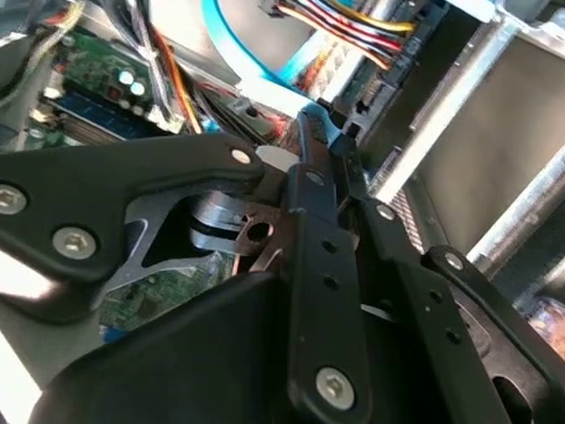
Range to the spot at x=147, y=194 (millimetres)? Roughly 89 millimetres.
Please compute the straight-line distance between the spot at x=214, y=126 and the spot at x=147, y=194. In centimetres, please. Around 20.3 centimetres.
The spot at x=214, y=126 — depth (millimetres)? It's roughly 285 millimetres from the lens.
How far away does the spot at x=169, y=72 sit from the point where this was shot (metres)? Depth: 0.257 metres.
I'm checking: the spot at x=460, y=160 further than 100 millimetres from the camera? Yes
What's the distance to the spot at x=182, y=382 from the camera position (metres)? Looks like 0.065 metres.
